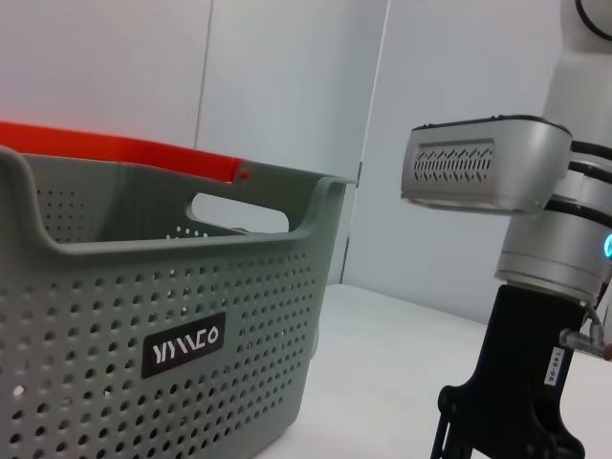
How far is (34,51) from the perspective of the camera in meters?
0.466

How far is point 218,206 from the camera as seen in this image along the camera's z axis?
0.707m

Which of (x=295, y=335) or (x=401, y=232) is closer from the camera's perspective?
(x=295, y=335)

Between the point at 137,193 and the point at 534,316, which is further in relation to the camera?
the point at 137,193

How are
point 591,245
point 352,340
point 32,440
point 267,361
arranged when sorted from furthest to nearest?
point 352,340 → point 267,361 → point 591,245 → point 32,440

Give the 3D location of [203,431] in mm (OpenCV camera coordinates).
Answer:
(-54, 111, 326)

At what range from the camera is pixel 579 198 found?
11.62 inches

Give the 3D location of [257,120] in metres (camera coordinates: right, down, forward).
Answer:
(-0.052, -0.139, 0.714)

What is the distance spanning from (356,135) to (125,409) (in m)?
0.717

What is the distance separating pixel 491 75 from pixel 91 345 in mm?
763

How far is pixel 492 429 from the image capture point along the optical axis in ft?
0.985

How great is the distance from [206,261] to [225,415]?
0.337 ft

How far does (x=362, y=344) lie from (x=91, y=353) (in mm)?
462

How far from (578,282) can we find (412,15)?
2.352 feet

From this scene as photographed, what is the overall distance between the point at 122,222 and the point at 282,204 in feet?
0.544

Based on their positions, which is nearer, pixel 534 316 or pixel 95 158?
pixel 534 316

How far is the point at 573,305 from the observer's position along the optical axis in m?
0.288

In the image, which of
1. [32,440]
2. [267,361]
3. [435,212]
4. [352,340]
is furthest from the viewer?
[435,212]

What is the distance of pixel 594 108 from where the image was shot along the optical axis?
1.009ft

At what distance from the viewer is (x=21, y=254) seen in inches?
8.44

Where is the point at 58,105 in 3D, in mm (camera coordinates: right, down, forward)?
(-203, -107, 494)

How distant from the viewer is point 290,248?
36.2 centimetres

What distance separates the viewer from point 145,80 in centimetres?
56.1
